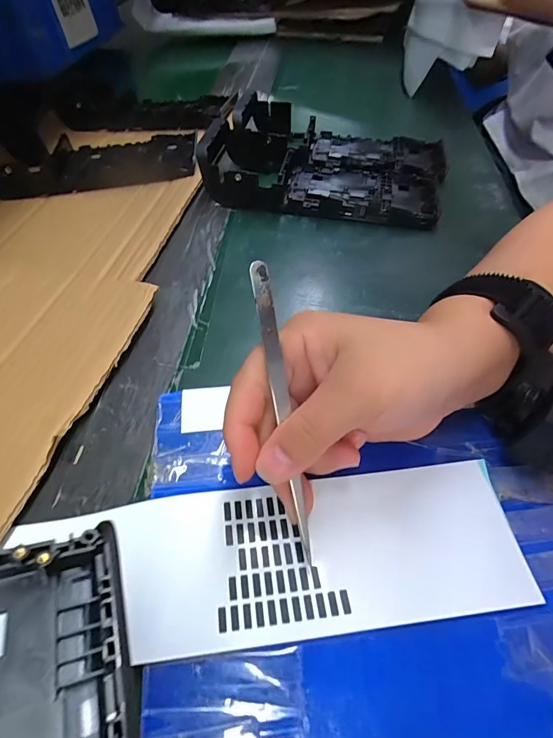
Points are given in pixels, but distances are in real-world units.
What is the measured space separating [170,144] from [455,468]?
42.4 centimetres

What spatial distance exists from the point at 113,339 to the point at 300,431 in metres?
0.16

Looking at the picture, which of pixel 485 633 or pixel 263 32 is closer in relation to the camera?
pixel 485 633

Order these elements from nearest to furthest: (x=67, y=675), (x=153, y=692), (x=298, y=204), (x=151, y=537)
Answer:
(x=67, y=675), (x=153, y=692), (x=151, y=537), (x=298, y=204)

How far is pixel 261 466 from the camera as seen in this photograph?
0.17 m

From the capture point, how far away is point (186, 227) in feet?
1.18

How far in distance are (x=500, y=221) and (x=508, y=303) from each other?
0.727 feet

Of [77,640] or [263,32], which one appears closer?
[77,640]

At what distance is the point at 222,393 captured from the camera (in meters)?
0.25

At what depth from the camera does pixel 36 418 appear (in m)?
0.24

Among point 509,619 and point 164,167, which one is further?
point 164,167

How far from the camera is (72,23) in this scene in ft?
2.15

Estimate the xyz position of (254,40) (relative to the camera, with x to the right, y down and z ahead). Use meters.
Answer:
(-0.041, -0.597, 0.738)

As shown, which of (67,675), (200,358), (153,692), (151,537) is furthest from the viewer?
(200,358)

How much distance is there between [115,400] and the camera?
24.8 cm

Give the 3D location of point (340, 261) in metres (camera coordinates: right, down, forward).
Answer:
(0.050, -0.086, 0.333)

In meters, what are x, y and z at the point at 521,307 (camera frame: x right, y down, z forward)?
(0.114, -0.029, 0.198)

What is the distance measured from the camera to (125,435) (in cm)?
23.5

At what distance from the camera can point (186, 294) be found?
307 mm

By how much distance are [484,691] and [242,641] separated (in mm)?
94

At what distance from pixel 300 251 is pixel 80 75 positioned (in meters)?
0.44

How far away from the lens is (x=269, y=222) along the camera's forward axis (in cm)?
37.0

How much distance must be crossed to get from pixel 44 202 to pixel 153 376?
0.861 ft
